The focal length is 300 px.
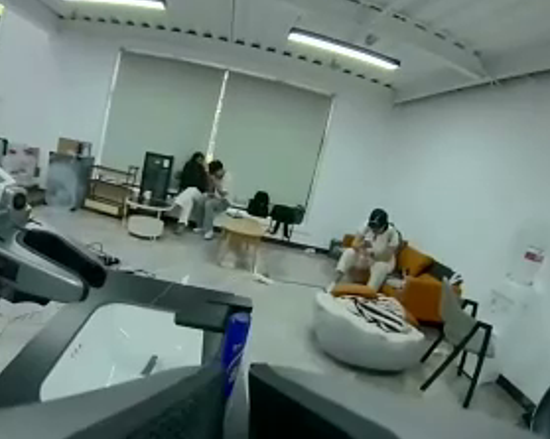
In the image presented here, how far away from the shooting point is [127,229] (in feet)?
12.755

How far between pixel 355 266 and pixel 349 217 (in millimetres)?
1807

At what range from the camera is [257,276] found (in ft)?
11.627

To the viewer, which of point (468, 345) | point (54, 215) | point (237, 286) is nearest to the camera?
point (468, 345)

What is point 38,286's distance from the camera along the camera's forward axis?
0.217 meters

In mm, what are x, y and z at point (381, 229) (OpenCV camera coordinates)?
(1188, 110, 3285)

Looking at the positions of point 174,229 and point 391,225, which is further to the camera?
point 174,229

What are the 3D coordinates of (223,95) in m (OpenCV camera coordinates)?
(-0.823, -2.077, 4.691)

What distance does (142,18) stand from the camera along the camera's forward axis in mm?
3736

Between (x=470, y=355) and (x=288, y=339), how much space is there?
66.21 inches

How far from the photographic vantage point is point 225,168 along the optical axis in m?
4.936

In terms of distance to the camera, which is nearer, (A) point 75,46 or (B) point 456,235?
(B) point 456,235

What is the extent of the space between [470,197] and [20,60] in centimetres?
723.0

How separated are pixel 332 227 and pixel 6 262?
5193 mm

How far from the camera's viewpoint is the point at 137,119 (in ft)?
14.969

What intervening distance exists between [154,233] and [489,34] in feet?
14.664

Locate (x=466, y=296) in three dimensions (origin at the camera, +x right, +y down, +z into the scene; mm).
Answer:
(2090, 825, 2978)

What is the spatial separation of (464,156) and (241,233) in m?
2.903

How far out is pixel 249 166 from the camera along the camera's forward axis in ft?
16.333

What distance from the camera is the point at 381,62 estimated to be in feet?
9.738

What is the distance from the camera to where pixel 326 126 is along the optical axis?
4.972 metres

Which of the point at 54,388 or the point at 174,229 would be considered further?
the point at 174,229

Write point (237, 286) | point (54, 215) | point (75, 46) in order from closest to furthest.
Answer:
point (237, 286) < point (54, 215) < point (75, 46)
